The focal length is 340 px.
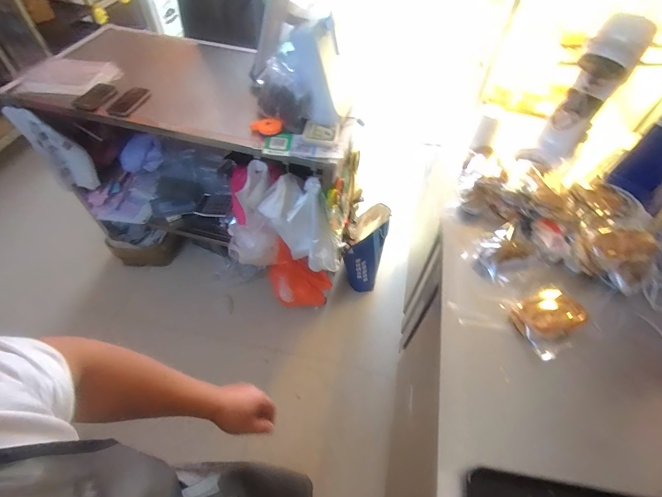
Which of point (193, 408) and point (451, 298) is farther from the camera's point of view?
point (451, 298)

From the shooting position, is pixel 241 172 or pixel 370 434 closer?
pixel 370 434

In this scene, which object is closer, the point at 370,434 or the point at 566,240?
the point at 566,240

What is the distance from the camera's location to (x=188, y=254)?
1791 millimetres

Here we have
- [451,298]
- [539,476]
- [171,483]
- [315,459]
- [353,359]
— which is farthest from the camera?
[353,359]

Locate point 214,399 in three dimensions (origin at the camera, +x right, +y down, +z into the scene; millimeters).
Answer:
(-179, 230, 523)

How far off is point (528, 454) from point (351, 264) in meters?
1.038

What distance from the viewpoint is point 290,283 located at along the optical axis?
138.8 centimetres

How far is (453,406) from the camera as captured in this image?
2.274 ft

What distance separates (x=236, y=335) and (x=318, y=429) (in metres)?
0.573

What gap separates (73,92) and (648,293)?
1.874m

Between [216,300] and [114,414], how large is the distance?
4.257ft

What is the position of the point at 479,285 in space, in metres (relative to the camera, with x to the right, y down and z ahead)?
(0.374, 0.094, 0.862)

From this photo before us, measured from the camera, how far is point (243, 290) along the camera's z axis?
173.8cm

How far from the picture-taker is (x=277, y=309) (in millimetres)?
1683

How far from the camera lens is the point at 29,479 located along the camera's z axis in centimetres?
20.1

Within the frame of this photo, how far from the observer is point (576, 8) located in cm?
113.9

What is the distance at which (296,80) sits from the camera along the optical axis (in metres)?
1.075

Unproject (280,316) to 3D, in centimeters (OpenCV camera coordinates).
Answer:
(-24.5, 33.0, 167.1)

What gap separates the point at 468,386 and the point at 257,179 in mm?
832

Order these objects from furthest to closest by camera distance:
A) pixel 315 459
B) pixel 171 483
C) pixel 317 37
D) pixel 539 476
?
pixel 315 459
pixel 317 37
pixel 539 476
pixel 171 483

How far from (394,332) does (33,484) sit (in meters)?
1.434

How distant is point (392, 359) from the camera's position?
1473 millimetres
